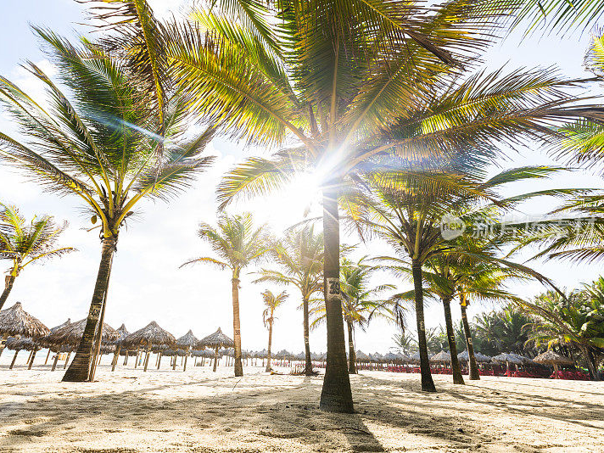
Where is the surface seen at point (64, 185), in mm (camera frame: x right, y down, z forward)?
(-5847, -1009, 6996)

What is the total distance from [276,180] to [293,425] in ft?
15.6

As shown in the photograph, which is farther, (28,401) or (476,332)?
(476,332)

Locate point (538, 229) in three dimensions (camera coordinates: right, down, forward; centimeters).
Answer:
(555, 7, 723)

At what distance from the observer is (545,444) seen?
8.99 ft

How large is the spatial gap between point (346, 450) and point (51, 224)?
49.0 ft

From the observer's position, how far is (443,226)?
840 cm

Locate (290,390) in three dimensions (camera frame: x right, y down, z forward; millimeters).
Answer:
(-282, 3824, 6885)

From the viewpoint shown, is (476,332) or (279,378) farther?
(476,332)

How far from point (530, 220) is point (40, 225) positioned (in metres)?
16.7

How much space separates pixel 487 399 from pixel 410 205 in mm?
4534

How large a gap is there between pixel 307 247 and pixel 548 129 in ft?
37.9

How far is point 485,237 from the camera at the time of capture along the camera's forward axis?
9.37m

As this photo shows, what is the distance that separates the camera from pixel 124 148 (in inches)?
268

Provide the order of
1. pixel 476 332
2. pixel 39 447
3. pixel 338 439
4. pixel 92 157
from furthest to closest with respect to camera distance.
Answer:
pixel 476 332 → pixel 92 157 → pixel 338 439 → pixel 39 447

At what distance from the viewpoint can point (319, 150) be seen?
16.6 ft

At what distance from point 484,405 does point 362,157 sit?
501 centimetres

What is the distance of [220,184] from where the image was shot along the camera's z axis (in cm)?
607

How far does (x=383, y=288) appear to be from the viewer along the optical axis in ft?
56.3

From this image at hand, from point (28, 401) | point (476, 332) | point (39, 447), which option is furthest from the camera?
point (476, 332)

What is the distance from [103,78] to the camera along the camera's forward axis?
6362mm

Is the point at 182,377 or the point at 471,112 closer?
the point at 471,112

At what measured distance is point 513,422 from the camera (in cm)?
396
